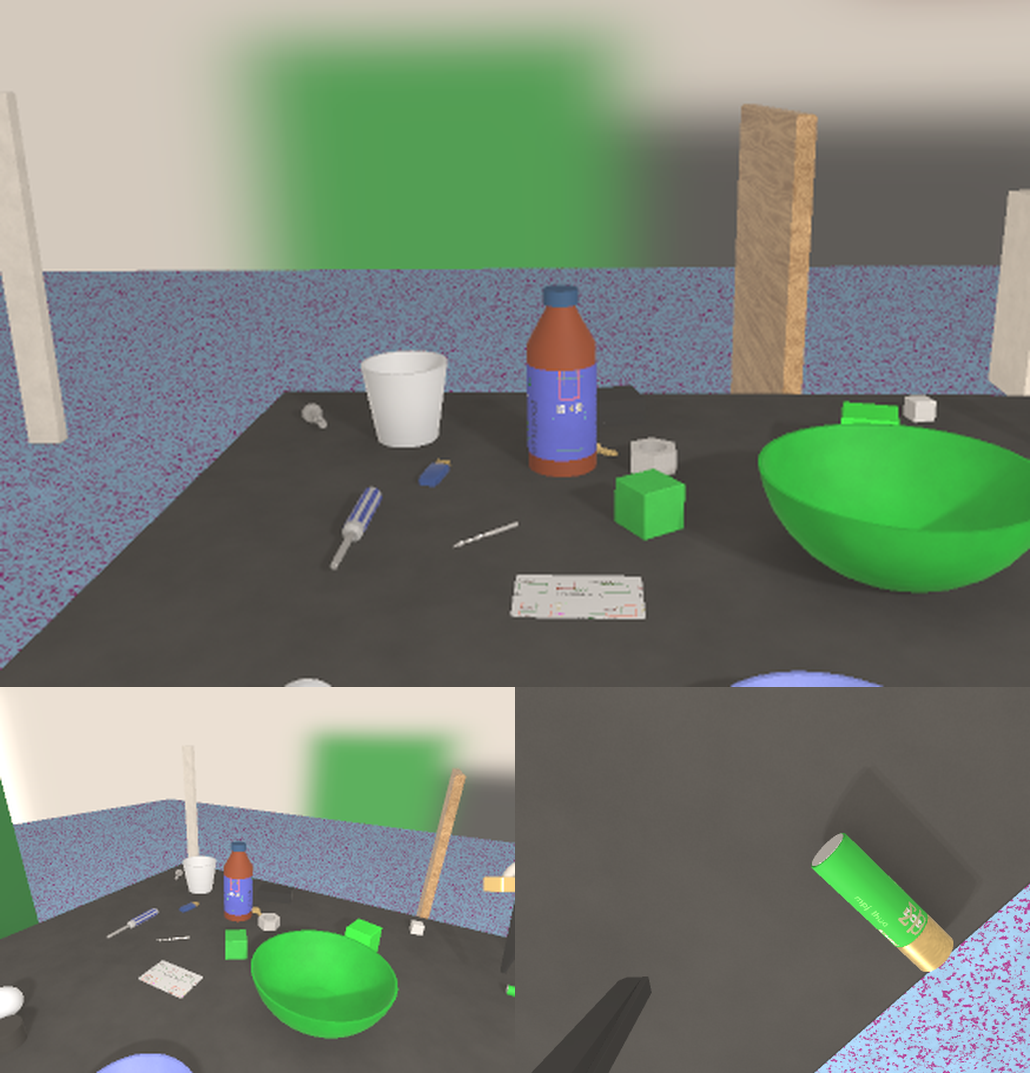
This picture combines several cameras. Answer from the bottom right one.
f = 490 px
Question: Hey, is the battery seen at (883, 903) within 20 mm of your fingertips right now? (yes/no)
Answer: No.

